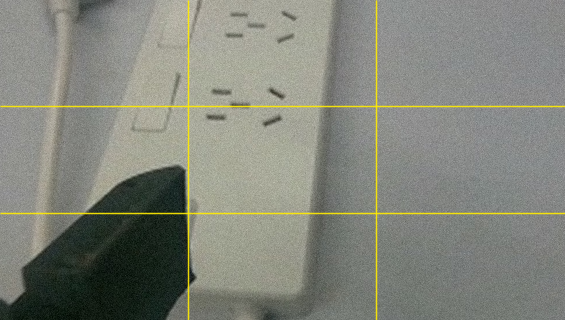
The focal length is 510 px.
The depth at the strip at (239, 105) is 21.1 cm.
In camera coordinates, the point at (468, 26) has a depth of 25.0 cm.
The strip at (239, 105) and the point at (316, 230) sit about 6.1 cm from each other.
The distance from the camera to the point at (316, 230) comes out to 19.2 cm.
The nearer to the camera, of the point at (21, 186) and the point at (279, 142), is the point at (279, 142).
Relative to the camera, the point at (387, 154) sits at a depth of 22.0 cm.
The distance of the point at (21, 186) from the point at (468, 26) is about 22.5 cm.
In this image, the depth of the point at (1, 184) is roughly 23.5 cm.
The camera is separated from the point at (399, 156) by 21.9 cm.
